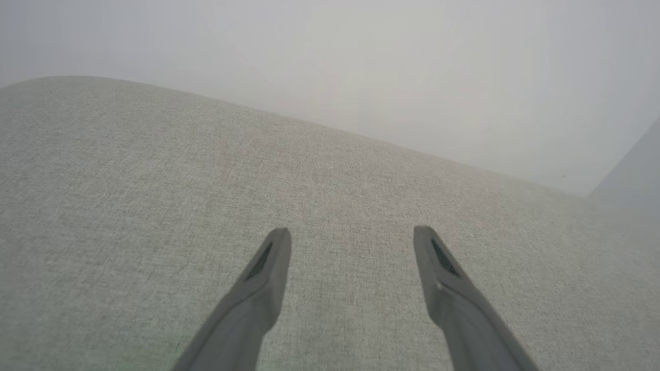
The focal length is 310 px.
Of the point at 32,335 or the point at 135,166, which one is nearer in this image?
the point at 32,335

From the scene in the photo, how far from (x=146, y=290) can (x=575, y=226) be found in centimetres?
33.6

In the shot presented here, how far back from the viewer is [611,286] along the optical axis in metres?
0.215

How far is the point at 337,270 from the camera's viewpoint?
17.7 centimetres

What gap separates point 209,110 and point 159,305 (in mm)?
192

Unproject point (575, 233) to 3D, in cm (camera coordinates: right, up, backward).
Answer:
(22.1, -4.4, -25.8)

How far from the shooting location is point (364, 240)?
19.7 cm

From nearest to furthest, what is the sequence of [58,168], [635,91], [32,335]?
1. [32,335]
2. [58,168]
3. [635,91]

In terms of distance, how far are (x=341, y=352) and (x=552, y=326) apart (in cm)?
13.5

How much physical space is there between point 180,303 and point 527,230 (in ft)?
0.824

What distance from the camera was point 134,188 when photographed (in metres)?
0.198

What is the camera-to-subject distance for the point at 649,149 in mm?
505

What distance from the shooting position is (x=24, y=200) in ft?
0.582

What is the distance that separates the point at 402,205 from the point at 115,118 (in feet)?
0.768

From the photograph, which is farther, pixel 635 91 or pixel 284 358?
pixel 635 91

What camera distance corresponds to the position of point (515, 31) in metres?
0.427

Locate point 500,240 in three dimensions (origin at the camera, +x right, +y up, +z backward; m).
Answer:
(0.128, -0.042, -0.224)

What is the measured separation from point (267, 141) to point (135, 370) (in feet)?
0.585

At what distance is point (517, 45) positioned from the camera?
43.8 cm

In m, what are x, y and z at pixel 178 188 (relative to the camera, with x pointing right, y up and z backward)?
(-0.096, -0.002, -0.204)

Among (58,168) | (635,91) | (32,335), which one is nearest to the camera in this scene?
(32,335)

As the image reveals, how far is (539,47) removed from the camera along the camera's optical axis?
17.21 inches

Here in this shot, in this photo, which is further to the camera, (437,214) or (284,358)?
(437,214)
